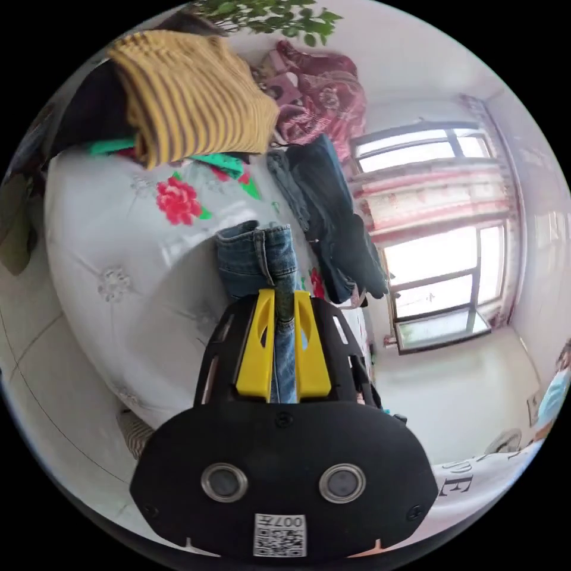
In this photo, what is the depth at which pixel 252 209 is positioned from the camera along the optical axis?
0.377m

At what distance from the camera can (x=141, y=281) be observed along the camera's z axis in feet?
0.471

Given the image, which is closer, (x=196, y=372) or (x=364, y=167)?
(x=196, y=372)

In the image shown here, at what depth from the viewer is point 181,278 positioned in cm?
19.5

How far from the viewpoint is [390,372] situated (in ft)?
7.557

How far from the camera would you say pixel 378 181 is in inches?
59.52

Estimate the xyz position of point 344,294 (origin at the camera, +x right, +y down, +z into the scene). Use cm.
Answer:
(25.4, 1.8, 72.3)

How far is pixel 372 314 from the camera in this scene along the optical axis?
7.809 feet

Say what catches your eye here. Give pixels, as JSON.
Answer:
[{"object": "jeans", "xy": [262, 256]}]

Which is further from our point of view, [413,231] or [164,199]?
[413,231]

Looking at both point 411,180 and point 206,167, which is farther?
point 411,180

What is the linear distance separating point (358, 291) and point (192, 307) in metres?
0.722

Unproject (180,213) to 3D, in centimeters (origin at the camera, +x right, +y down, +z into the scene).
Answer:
(-15.8, -11.4, 20.3)

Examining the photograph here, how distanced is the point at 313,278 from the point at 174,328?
0.552 m

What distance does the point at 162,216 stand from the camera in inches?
6.91

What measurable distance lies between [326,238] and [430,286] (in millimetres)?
2531

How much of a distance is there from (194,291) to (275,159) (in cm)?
57.9

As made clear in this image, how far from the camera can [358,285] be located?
72.2 cm
